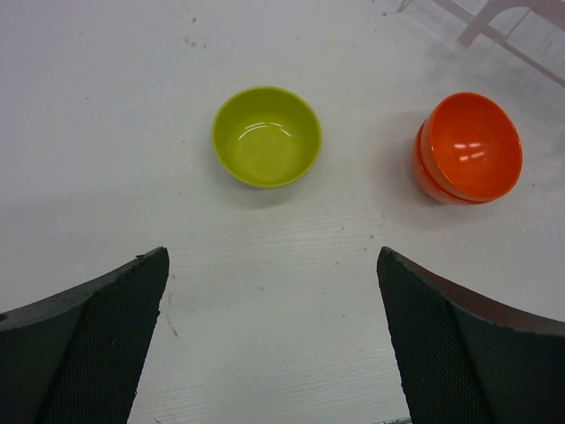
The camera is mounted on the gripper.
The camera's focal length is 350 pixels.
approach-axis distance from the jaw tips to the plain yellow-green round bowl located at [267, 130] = 0.255 m
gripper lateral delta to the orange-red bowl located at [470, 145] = Right by 0.213 m
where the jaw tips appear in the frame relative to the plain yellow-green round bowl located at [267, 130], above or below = Below
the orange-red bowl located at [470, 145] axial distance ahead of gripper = 0.230 m
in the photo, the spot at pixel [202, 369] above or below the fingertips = Below
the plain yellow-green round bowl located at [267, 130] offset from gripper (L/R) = Left by 0.013 m
